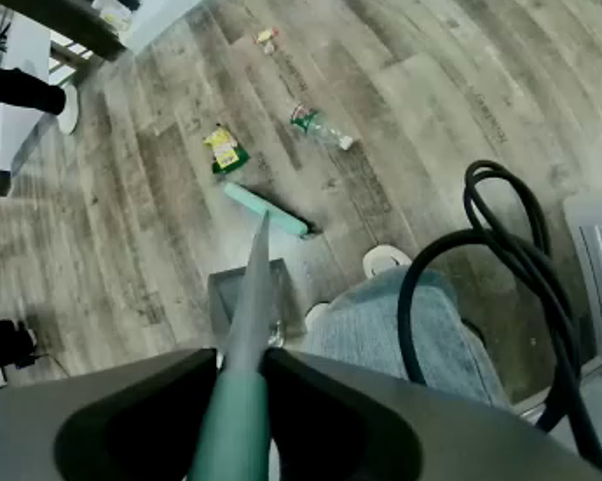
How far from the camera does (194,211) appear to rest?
787mm

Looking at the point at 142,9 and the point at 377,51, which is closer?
the point at 377,51

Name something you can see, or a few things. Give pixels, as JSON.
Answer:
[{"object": "black cable", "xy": [543, 284]}]

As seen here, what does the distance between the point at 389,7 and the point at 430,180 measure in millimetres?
545

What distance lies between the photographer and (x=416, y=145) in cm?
64.5

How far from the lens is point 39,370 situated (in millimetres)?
1060

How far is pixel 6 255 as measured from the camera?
3.849 feet

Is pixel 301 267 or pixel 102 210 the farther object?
pixel 102 210

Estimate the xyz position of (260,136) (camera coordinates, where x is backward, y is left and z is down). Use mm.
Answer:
(-736, 111, -305)

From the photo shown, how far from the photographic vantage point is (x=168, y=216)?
81.2cm

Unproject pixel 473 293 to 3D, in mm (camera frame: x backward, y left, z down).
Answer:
(-620, -430, 132)

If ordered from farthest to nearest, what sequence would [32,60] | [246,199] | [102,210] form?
[32,60] > [102,210] > [246,199]

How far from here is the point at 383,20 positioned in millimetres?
647

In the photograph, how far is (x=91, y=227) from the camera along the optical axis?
909 millimetres

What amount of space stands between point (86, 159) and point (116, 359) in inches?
36.19

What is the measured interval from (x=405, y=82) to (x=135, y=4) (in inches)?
43.79

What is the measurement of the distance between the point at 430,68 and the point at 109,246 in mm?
1256

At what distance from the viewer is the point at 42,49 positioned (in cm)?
162.7
